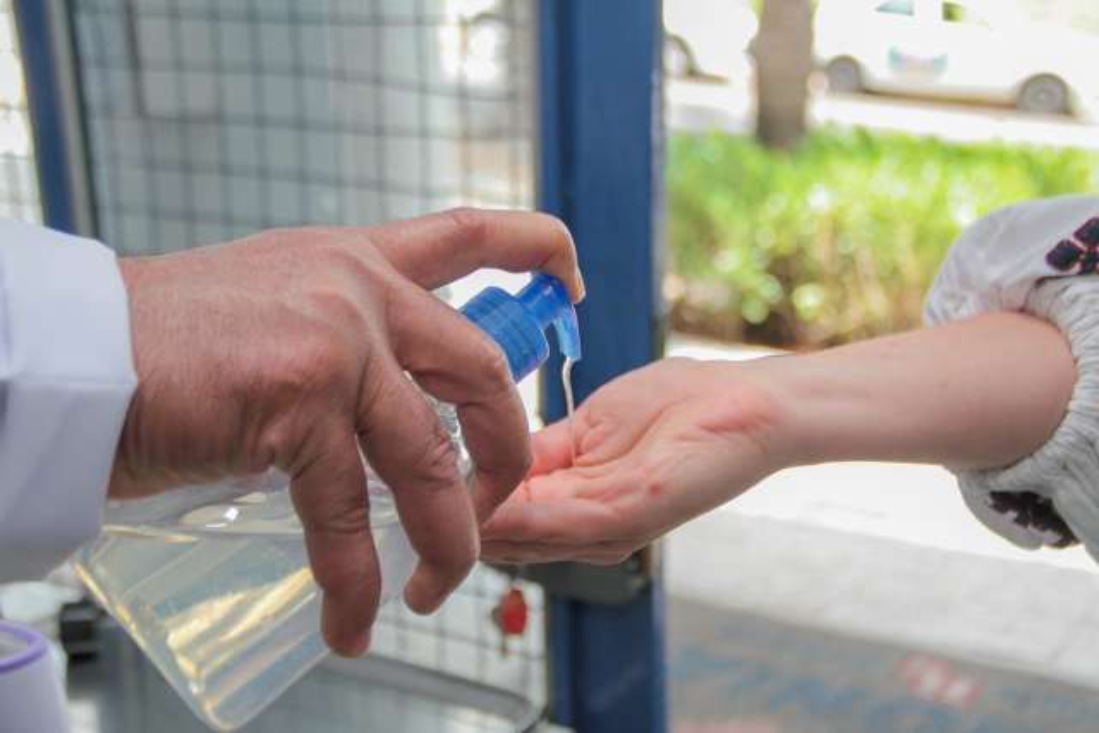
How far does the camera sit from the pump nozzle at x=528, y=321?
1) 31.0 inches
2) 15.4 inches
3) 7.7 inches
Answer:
1) 31.0 inches
